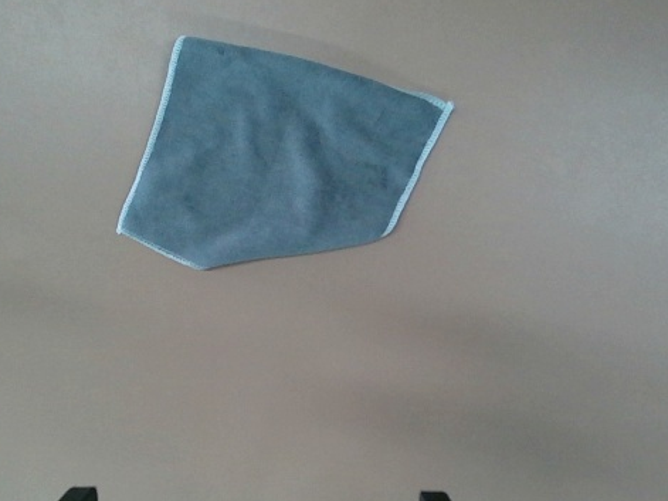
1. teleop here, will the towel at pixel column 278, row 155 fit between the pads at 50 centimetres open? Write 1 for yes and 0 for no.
1
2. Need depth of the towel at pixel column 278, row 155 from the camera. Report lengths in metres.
0.508
